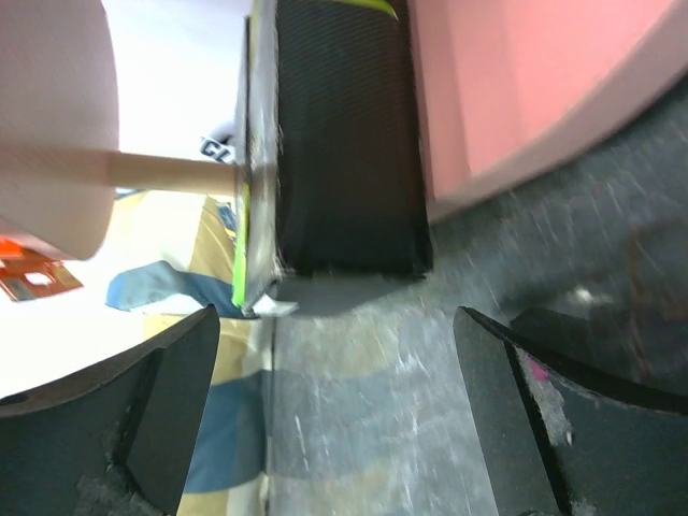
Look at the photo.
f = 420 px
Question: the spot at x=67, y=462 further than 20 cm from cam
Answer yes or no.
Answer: no

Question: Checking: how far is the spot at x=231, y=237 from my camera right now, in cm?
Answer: about 59 cm

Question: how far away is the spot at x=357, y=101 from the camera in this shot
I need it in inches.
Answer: about 6 in

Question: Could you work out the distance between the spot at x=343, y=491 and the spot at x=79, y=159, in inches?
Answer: about 11 in

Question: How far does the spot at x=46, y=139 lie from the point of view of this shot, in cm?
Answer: about 21 cm

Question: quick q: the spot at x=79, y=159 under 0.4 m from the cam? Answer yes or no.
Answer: yes

